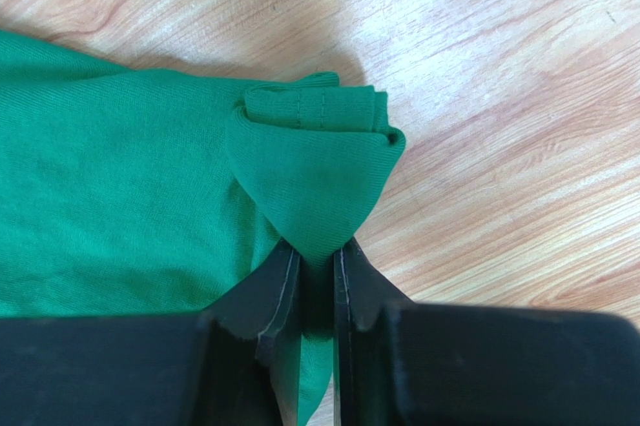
Tell me the along-axis distance from the gripper's tips to the t-shirt at column 53, row 184. Measure in cm.
0.9
The t-shirt at column 53, row 184, left of the hand or right of it?
left
